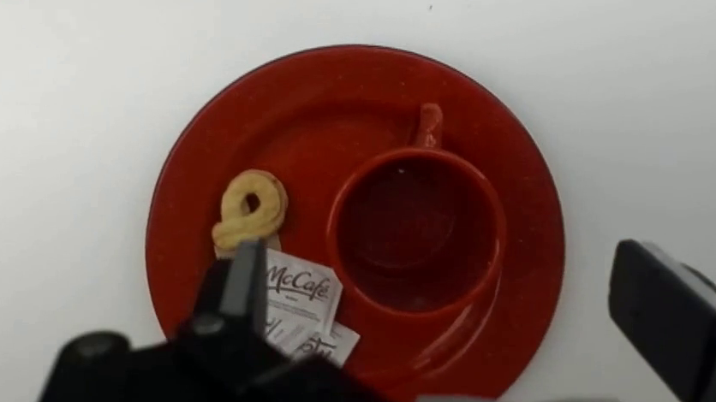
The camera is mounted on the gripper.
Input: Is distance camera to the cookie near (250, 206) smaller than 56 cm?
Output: yes
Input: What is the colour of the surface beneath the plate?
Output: White
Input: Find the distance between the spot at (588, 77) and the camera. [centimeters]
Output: 40.9 cm
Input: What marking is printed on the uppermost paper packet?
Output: The word "McCafé"
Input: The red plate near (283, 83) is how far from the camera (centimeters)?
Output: 37.8 cm
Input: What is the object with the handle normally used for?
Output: Holding beverages for drinking
